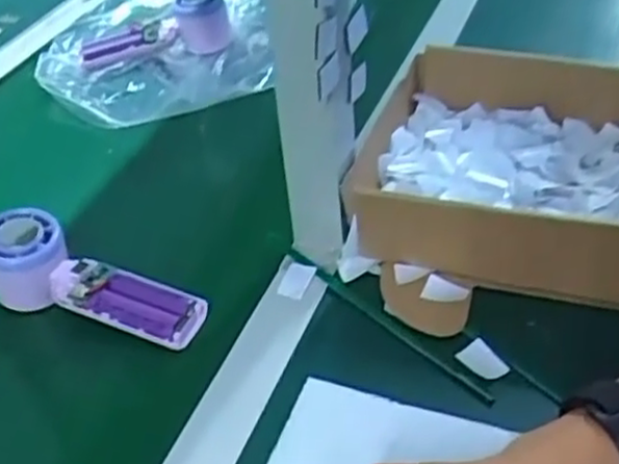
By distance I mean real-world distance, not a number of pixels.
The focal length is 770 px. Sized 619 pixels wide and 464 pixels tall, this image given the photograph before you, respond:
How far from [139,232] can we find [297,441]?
40.9 centimetres

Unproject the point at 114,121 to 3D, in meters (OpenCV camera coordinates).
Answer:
(-0.185, -0.105, 0.740)

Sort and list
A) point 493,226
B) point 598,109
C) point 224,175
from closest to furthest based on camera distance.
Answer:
point 493,226
point 598,109
point 224,175

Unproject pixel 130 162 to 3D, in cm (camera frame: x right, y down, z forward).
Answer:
(-17.2, -6.7, 74.8)

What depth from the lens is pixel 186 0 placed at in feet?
2.707

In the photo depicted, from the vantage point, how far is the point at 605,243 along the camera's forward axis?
48.9 centimetres

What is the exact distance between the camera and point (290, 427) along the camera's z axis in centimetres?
45.5

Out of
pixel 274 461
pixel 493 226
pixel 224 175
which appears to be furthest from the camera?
pixel 224 175

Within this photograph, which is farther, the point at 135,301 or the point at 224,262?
the point at 224,262

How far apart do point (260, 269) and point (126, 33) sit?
289 mm

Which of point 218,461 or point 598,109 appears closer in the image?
point 218,461

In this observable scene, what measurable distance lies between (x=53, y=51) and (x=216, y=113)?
20.7 centimetres

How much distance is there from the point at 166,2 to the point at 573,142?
0.471 metres

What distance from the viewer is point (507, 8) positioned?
1068mm

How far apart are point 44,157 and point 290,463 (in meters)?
0.437

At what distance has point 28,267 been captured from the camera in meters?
0.536

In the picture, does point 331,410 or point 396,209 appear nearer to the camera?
point 331,410

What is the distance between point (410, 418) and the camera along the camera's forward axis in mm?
457

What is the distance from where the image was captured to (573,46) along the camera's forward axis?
120.0cm

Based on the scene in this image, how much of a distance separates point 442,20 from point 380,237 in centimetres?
49.6

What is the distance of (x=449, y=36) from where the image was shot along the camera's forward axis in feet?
3.184

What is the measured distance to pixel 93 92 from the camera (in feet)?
2.530

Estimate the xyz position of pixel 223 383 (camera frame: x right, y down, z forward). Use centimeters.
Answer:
(-5.5, 9.7, 49.7)
